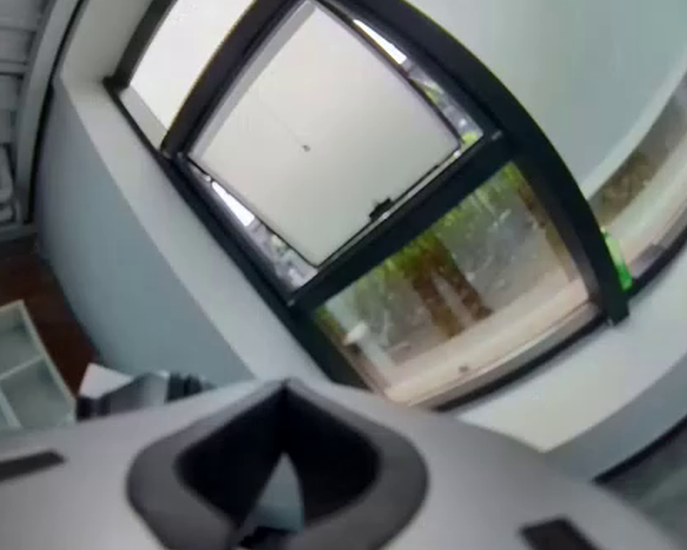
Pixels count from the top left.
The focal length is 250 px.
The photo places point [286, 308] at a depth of 35 in.
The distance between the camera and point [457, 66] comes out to 20 in.
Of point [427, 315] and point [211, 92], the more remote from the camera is point [427, 315].
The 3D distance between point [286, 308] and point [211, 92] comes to 32 in.
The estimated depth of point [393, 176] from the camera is 38 in.
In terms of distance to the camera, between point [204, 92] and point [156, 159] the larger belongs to point [156, 159].
